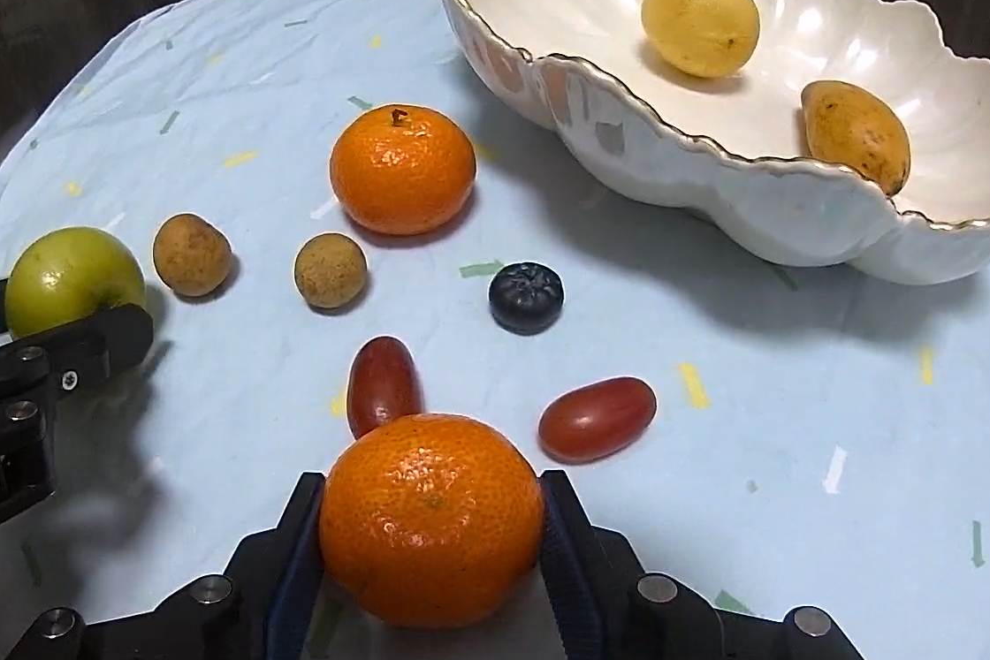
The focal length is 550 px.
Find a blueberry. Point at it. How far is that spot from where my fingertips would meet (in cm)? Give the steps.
Where the fingertips would meet: pixel (436, 492), depth ≈ 12.9 cm
Blueberry: pixel (526, 298), depth ≈ 14.7 cm
Forward = object depth - fingertip depth = 14.7 - 12.9 = 1.8 cm
Right of the fingertips ≈ 2.5 cm
Down from the fingertips ≈ -4.9 cm
Straight-line distance = √(forward² + right² + down²) = √(1.8² + 2.5² + (-4.9)²) = 5.8 cm
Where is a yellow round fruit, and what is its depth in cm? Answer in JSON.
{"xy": [700, 19], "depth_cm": 17.6}
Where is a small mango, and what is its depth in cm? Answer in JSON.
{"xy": [857, 134], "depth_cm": 14.3}
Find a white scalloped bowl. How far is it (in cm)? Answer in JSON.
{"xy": [822, 216], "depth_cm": 9.8}
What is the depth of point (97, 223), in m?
0.20
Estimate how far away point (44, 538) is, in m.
0.12
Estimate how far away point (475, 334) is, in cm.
15.4
